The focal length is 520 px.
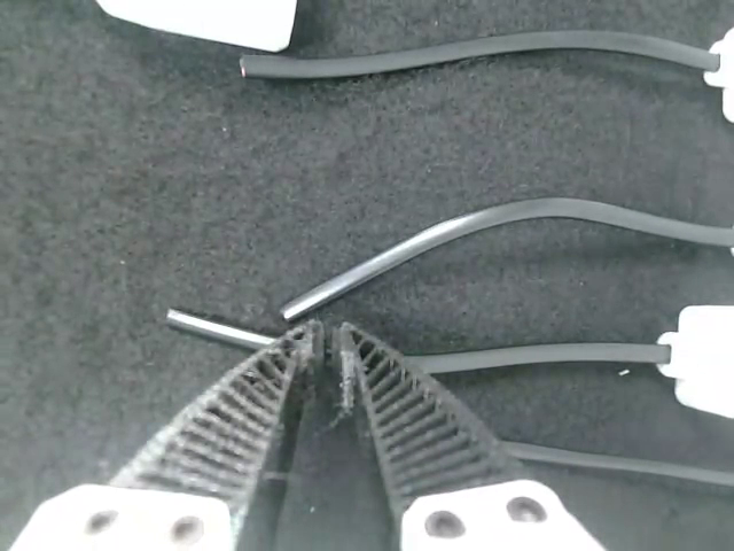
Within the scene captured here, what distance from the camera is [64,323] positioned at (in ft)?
0.447

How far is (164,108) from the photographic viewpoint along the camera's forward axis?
0.465ft

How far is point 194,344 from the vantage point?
13.9 cm

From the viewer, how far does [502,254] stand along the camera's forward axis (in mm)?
149

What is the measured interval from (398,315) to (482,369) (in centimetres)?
2.9

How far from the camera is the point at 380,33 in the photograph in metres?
0.146

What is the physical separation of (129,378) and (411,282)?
79 mm

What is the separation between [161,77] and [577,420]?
0.151 metres

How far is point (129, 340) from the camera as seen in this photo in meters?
0.138

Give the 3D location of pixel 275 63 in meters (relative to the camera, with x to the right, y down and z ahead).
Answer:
(-0.023, -0.056, 0.142)

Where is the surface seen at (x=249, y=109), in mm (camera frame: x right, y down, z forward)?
(-31, -44, 144)

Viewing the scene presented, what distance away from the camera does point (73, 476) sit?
135mm

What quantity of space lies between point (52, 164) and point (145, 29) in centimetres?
4.4

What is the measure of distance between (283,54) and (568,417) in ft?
0.428

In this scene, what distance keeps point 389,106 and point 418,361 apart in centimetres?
7.2

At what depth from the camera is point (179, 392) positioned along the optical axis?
0.138 metres

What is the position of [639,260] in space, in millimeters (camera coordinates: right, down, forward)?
(81, -2, 151)

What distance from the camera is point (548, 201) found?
147mm
